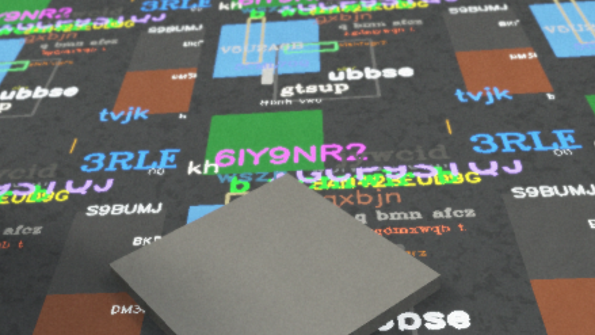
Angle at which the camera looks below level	35°
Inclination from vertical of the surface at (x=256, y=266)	90°
